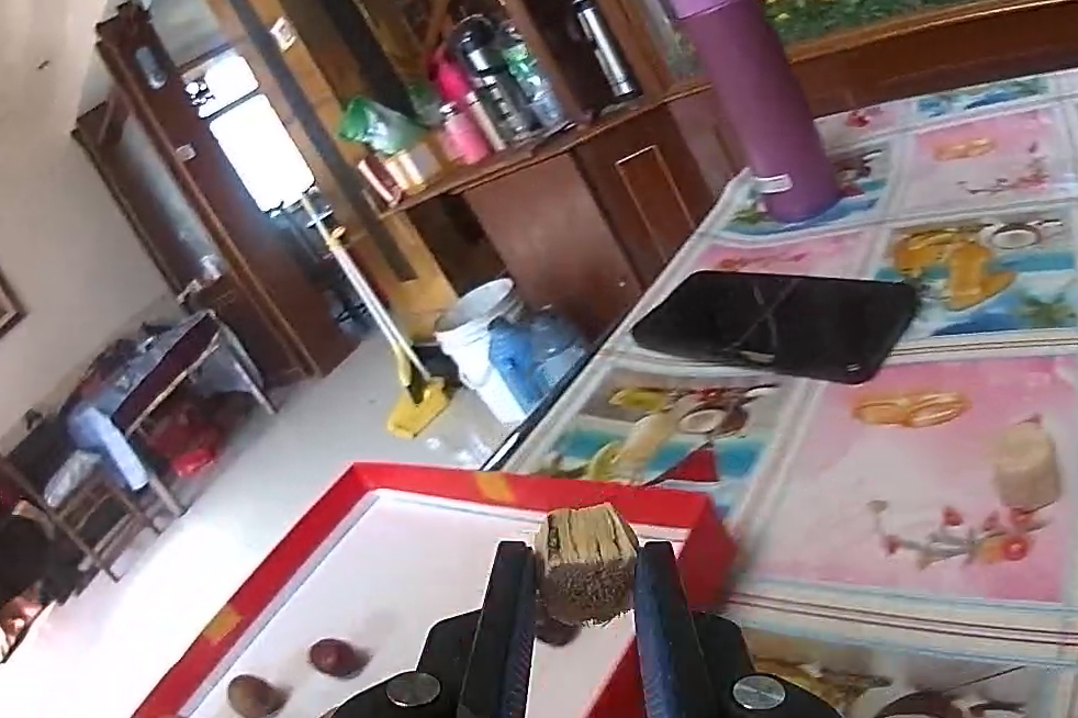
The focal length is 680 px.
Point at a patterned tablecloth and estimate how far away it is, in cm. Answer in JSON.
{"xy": [1075, 533], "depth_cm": 18.2}
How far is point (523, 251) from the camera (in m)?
1.80
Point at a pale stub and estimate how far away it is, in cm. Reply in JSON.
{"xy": [1024, 467], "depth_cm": 19.0}
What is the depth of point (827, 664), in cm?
19.9
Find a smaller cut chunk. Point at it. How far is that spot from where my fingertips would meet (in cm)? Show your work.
Where the fingertips would meet: at (582, 573), depth ≈ 12.9 cm
Smaller cut chunk: at (584, 550), depth ≈ 11.8 cm
Ahead = object depth - fingertip depth = 11.8 - 12.9 = -1.1 cm
Right of the fingertips ≈ 0.0 cm
Down from the fingertips ≈ -0.8 cm
Total distance = √(ahead² + right² + down²) = √((-1.1)² + 0.0² + (-0.8)²) = 1.4 cm
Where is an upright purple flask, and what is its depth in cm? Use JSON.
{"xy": [748, 77], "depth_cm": 43.7}
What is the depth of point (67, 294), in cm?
385.9
